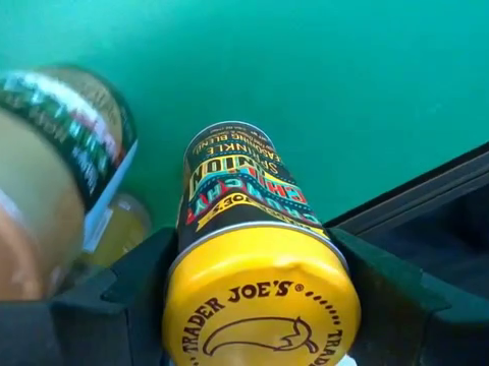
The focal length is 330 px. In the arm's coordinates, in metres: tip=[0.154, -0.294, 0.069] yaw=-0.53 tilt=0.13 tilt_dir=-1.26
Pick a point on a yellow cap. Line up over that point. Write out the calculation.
Yellow cap: at (261, 310)
Going straight down, the gripper lands at: (241, 243)
Offset right in the picture ≈ -0.002 m
Offset up in the picture ≈ 0.010 m (measured in the arm's xy plane; from this camera angle, the point appears below the landing spot)
Picture right, in the arm's axes = (cos(yaw), sin(yaw)) = (cos(-0.53), sin(-0.53)) = (0.863, -0.506)
Picture up, in the arm's axes = (-sin(yaw), cos(yaw)) = (0.506, 0.863)
Move = offset right * picture right + offset up * picture up = -0.002 * (0.863, -0.506) + 0.010 * (0.506, 0.863) = (0.003, 0.010) m
New position = tip + move = (0.154, -0.294) + (0.003, 0.010) = (0.157, -0.284) m
Distance to move = sqrt(0.003^2 + 0.010^2) = 0.010 m
Already lined up (within 0.02 m)? 0.010 < 0.02, so yes
